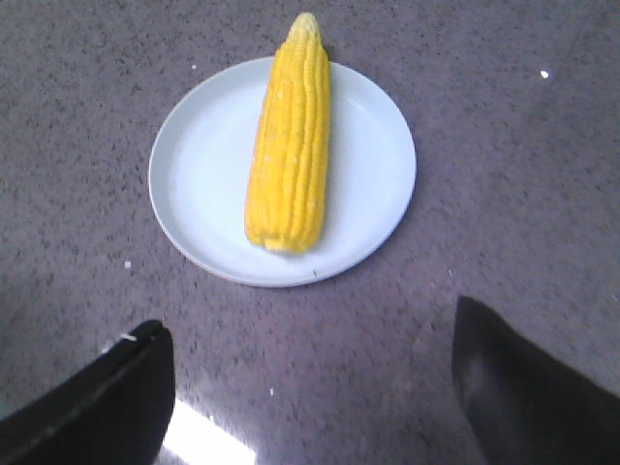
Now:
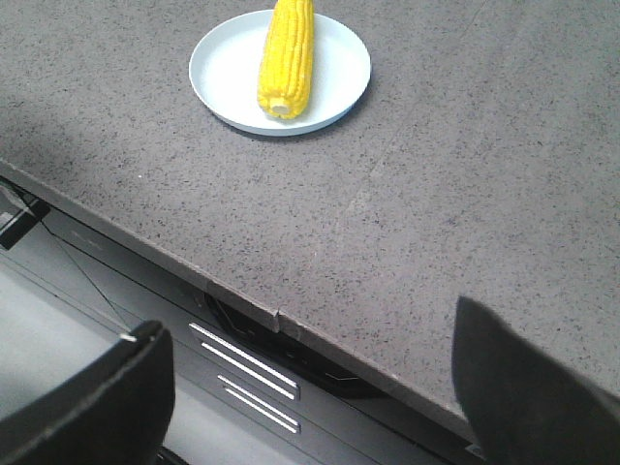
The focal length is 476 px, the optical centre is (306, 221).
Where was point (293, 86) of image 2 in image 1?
[297, 225]
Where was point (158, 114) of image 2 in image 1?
[110, 241]
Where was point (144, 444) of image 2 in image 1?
on the gripper
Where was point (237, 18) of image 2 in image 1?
[220, 73]
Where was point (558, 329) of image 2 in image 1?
out of view
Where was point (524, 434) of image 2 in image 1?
on the gripper
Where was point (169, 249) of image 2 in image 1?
out of view
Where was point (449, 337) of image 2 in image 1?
out of view
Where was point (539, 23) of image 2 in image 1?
out of view
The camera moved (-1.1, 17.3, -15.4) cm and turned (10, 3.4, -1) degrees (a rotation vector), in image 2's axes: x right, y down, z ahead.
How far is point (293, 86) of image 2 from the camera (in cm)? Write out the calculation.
Match in image 1: (297, 225)
Lens distortion: small
With the camera's turn undone = (297, 225) rotated by (-10, -3.4, 1) degrees = (267, 309)
Shift in y = 309 − 86 = 223 px
Pixels from centre = 309 − 221 = 88 px
Depth = (focal length × move down − pixels from centre × move ahead) / shift = (476 × 17.3 − 88 × (-15.4)) / 223 = (8234.8 − (-1355.2)) / 223 = 9590 / 223 = 43.0 cm
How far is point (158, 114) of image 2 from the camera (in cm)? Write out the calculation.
Match in image 1: (110, 241)
Lens distortion: small
With the camera's turn undone = (110, 241) rotated by (-10, -3.4, 1) degrees = (70, 324)
Shift in y = 324 − 114 = 210 px
Pixels from centre = 324 − 221 = 103 px
Depth = (focal length × move down − pixels from centre × move ahead) / shift = (476 × 17.3 − 103 × (-15.4)) / 210 = (8234.8 − (-1586.2)) / 210 = 9821 / 210 = 46.8 cm
